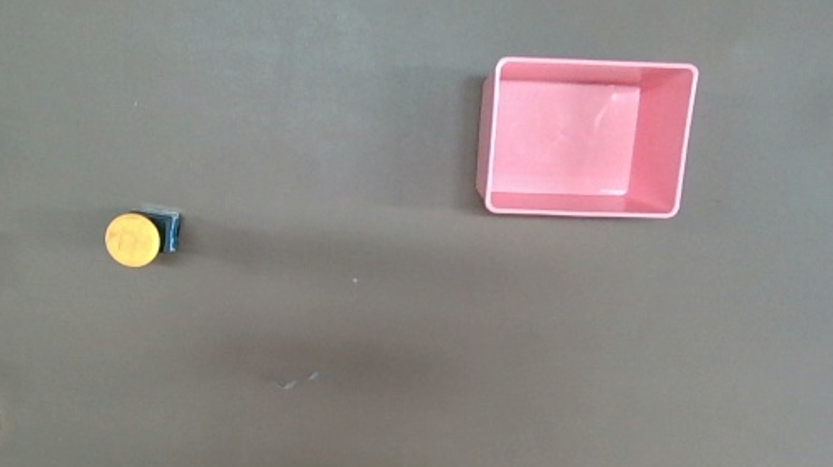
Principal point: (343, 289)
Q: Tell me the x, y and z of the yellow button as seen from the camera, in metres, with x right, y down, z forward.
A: -0.153, -0.038, 0.468
